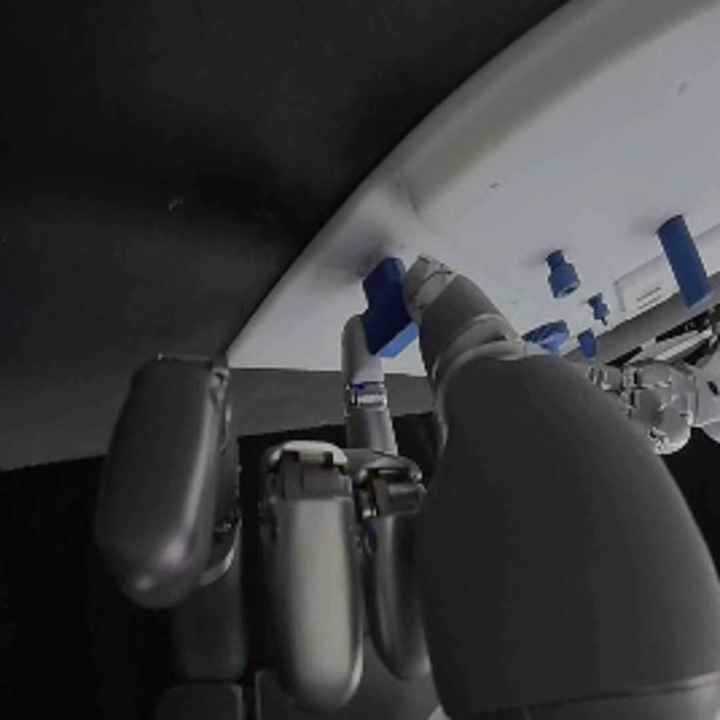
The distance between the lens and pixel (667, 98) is 7 centimeters.
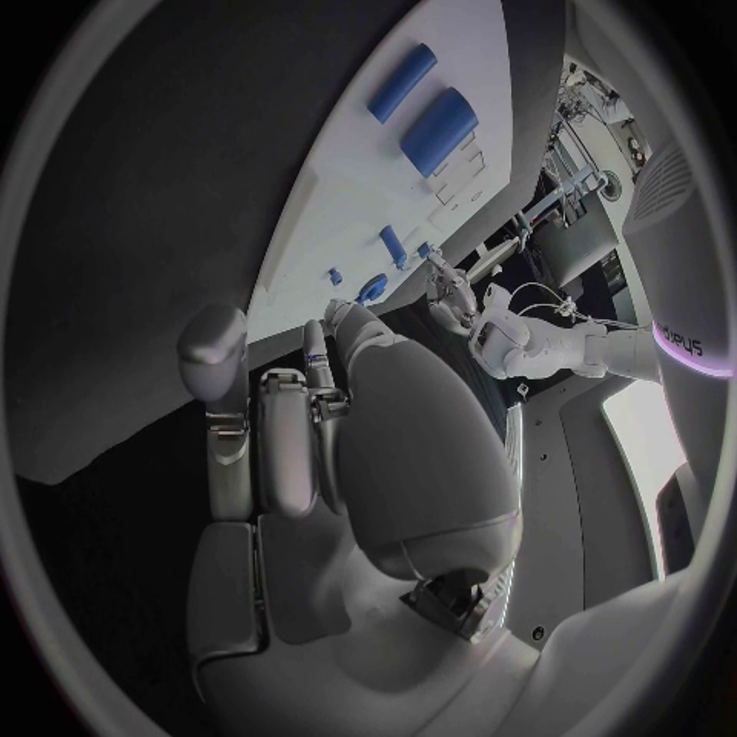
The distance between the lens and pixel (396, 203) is 19 centimeters.
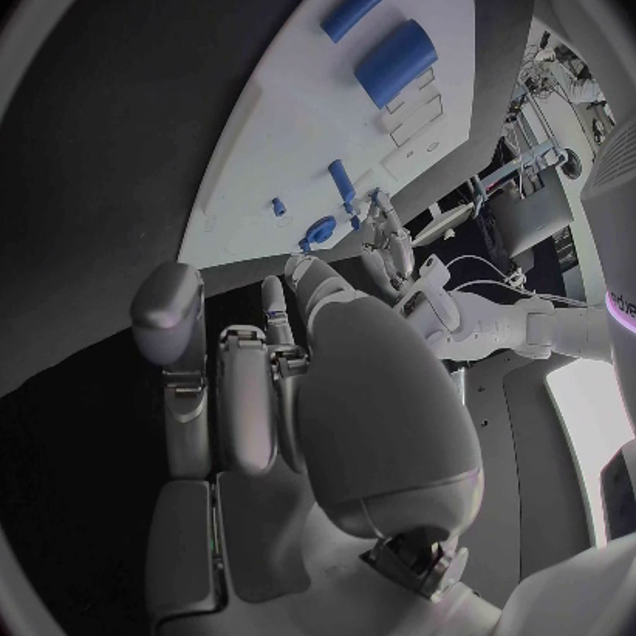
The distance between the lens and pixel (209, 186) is 15 centimeters.
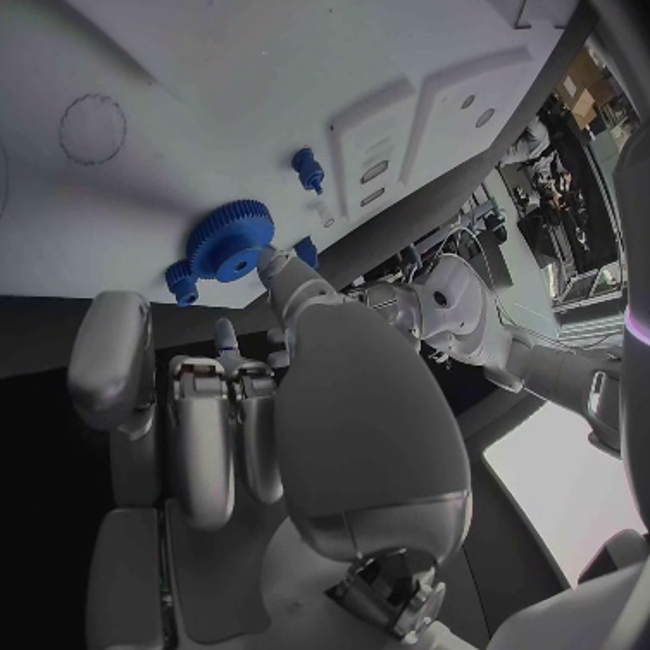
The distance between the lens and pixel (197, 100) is 6 centimeters.
